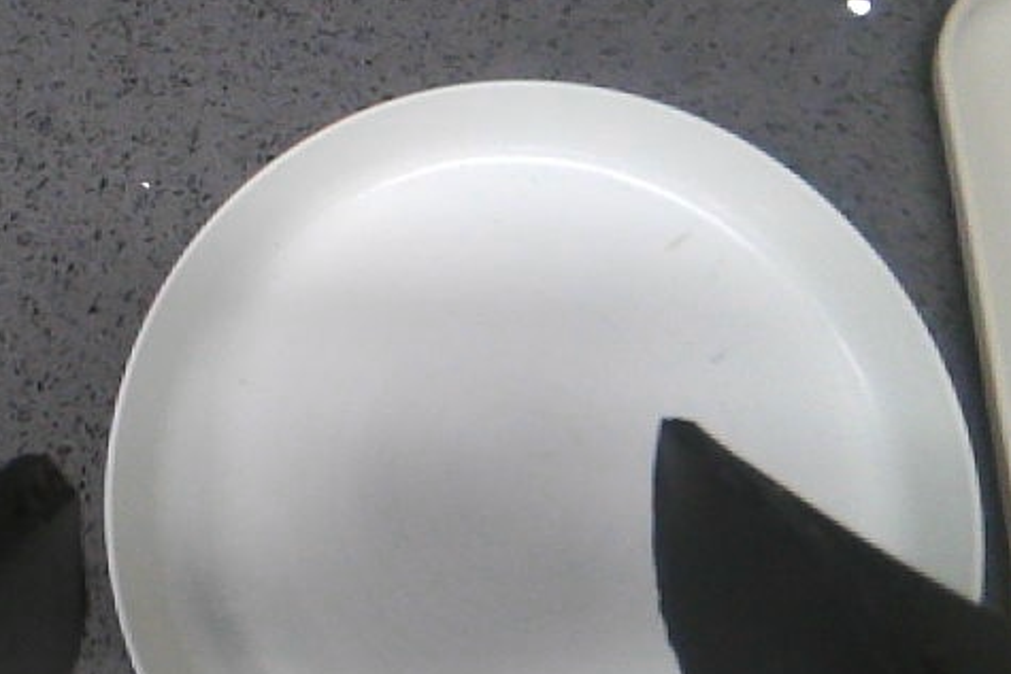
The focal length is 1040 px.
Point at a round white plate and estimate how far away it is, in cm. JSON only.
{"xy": [411, 360], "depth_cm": 25.5}
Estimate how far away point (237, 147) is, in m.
0.278
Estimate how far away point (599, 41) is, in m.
0.281
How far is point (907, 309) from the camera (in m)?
0.232
